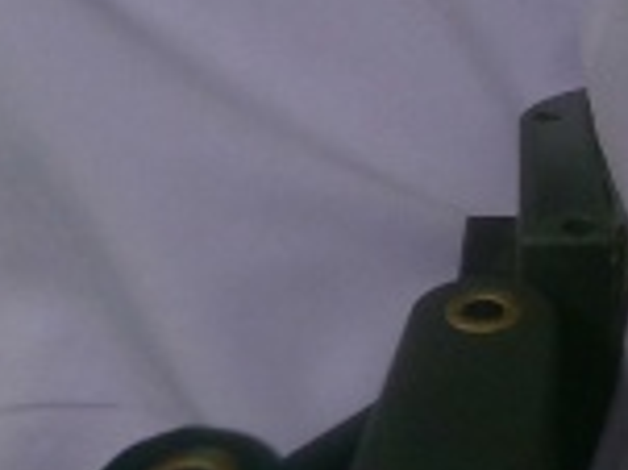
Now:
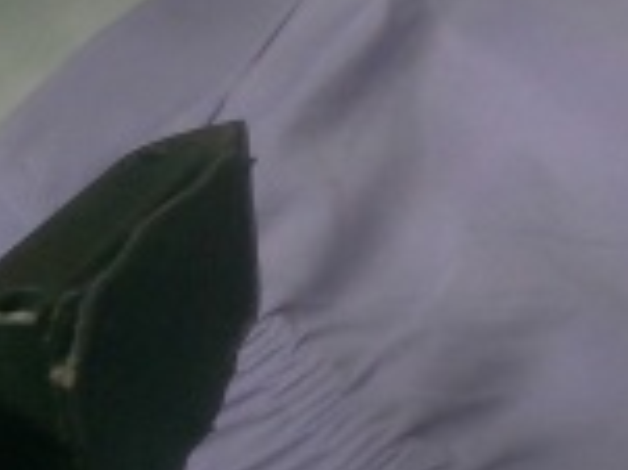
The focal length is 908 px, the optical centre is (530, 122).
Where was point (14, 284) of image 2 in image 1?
on the gripper
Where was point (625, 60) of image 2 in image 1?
hidden
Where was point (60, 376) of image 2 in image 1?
on the gripper
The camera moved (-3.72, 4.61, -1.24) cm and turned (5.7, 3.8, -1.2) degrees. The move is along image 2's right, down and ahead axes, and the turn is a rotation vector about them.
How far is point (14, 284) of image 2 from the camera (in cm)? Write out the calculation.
In image 1: it moves with the camera, so can't triangulate
Estimated depth: about 6.3 cm
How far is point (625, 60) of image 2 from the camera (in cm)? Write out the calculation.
In image 1: hidden, so can't triangulate
Estimated depth: about 24.6 cm
